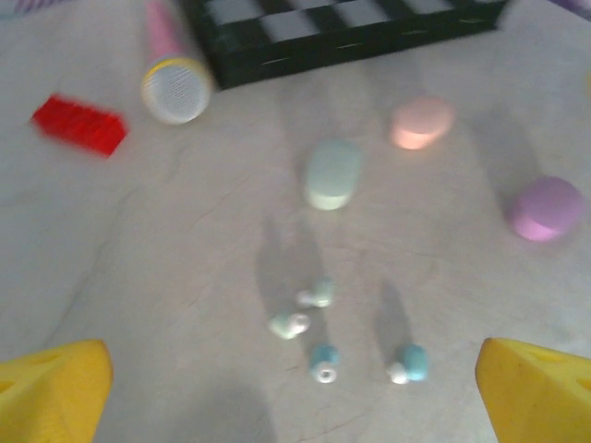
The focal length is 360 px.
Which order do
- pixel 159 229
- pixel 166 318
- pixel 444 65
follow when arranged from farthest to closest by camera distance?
pixel 444 65 > pixel 159 229 > pixel 166 318

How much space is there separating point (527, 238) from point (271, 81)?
0.269 meters

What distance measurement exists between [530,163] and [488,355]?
0.313 meters

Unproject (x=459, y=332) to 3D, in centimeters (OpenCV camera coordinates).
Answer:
(11.7, 7.6, 24.8)

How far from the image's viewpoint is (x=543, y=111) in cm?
37.1

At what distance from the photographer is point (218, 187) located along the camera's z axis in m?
0.292

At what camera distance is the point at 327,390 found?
0.734 ft

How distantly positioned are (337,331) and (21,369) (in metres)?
0.196

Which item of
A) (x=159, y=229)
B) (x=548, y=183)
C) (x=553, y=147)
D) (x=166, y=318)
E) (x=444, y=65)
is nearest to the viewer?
(x=166, y=318)

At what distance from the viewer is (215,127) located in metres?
0.323

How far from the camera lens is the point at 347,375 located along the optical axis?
0.229 metres

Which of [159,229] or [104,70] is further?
[104,70]

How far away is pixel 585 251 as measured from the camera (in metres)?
0.290

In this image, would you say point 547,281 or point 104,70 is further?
point 104,70

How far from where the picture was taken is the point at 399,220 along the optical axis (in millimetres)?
290

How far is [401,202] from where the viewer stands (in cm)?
29.9

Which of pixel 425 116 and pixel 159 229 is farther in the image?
pixel 425 116

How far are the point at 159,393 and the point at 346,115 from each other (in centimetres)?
27.5

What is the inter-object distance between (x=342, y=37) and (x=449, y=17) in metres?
0.131

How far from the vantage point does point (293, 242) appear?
27.3 centimetres

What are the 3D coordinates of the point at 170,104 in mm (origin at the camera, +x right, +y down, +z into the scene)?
(-98, -96, 294)

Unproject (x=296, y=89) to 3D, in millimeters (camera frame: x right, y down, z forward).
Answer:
(7, -131, 356)

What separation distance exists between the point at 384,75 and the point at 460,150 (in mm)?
115
